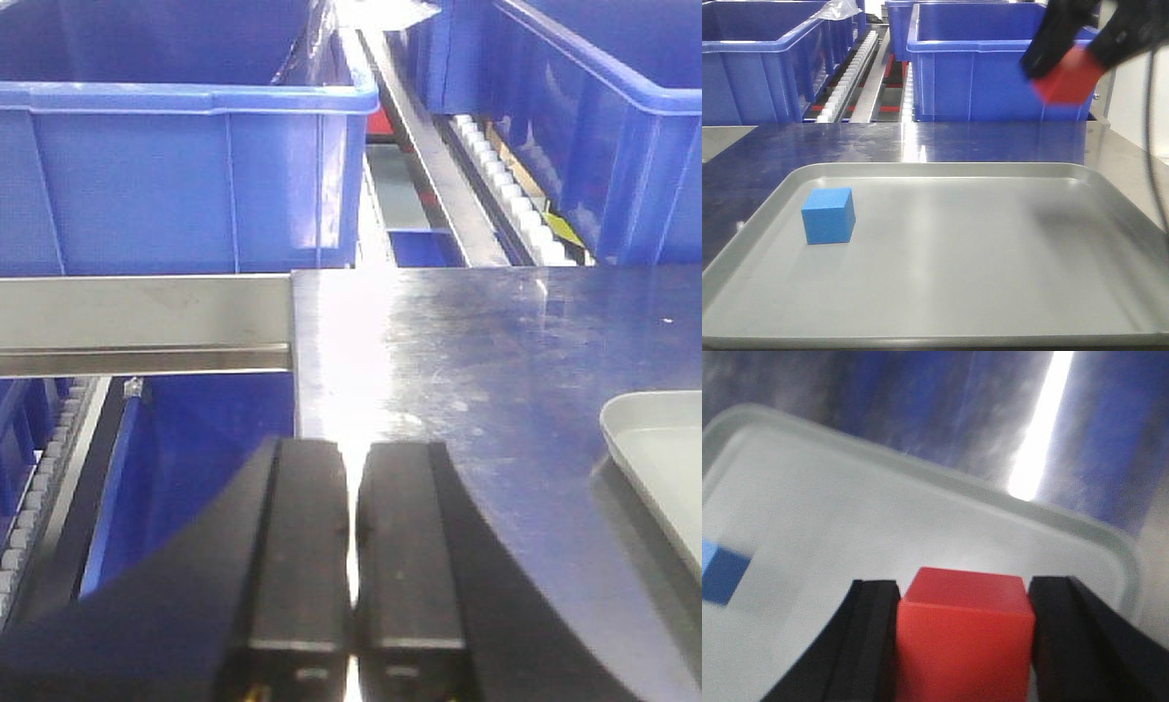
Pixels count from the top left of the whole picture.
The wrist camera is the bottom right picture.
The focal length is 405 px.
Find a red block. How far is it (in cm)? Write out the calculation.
Pixel: (965, 636)
Edges: (897, 636), (1033, 638)
Apparent size = sqrt((1033 - 897)**2 + (638 - 636)**2) = 136 px
Real size ~ 3.3 cm
Depth = focal length * real size / apparent size = 405 * 3.3 / 136 = 9.8 cm
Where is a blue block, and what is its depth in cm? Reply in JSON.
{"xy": [722, 574], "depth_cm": 28.6}
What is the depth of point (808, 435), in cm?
33.4
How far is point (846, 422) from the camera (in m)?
0.341
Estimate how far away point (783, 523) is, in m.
0.321
